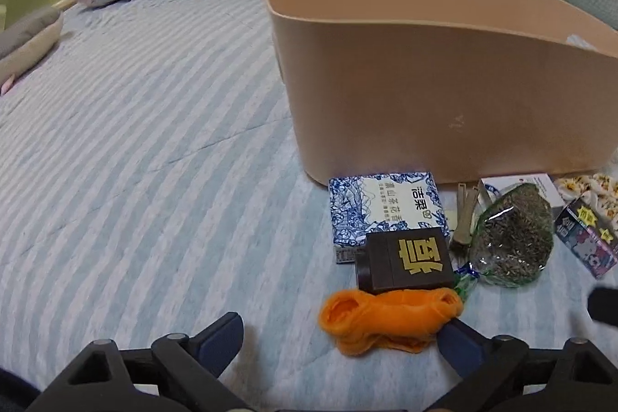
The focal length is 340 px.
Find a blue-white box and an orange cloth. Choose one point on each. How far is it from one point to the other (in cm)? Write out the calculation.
Blue-white box: pixel (386, 208), depth ~ 18.5 cm
Orange cloth: pixel (386, 315), depth ~ 14.0 cm
Difference in the image plane ~ 4.9 cm
Depth difference = 18.5 - 14.0 = 4.5 cm
Straight-line distance = sqrt(difference in the image plane**2 + depth difference**2) = sqrt(4.9**2 + 4.5**2) = 6.7 cm
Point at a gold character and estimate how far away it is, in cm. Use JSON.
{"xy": [409, 259], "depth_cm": 16.0}
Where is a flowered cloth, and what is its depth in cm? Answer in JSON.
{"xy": [600, 197], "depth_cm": 19.6}
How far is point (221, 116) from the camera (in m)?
0.265
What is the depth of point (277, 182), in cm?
22.2
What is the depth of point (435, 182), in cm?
21.5
